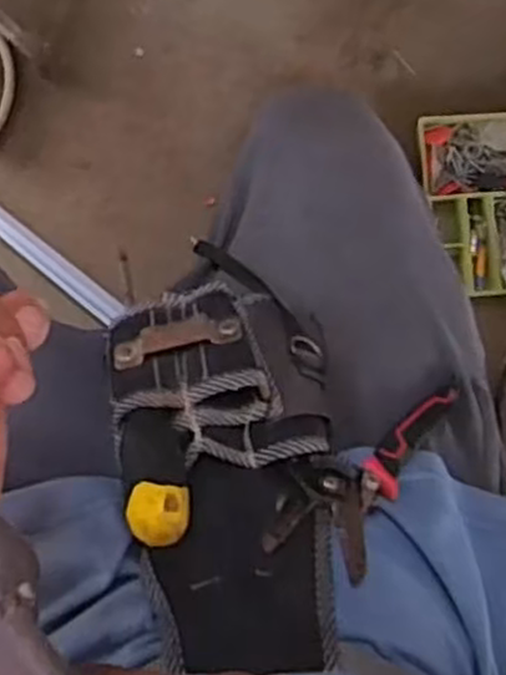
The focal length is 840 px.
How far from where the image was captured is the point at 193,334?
480 mm

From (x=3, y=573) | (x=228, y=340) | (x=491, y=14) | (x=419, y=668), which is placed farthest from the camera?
(x=491, y=14)

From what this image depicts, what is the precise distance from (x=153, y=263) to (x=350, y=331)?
0.276m

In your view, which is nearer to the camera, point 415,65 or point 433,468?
point 433,468

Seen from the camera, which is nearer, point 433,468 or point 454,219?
point 433,468

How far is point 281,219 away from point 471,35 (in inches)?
12.55

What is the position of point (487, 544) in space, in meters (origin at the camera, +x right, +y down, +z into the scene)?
(0.131, 0.114, 0.477)

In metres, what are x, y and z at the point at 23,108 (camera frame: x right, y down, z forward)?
(-0.208, -0.208, 0.760)

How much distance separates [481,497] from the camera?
50.4 centimetres

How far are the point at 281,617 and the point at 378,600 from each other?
55 millimetres

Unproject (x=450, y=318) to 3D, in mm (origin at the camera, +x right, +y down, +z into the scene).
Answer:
(135, -13, 568)

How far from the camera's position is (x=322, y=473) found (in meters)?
0.467

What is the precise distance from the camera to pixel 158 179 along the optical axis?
0.762 metres

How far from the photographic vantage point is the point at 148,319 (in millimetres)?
504

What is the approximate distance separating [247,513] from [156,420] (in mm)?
68

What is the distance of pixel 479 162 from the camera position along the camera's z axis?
75.1 centimetres

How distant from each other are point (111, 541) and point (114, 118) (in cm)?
42.9

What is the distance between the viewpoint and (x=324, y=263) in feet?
1.840

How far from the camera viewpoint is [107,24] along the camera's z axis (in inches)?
29.57

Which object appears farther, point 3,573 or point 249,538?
point 249,538

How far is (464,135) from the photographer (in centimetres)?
75.2

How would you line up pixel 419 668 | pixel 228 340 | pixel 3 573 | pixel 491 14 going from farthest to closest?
pixel 491 14, pixel 228 340, pixel 419 668, pixel 3 573

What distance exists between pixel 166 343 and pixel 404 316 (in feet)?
0.540
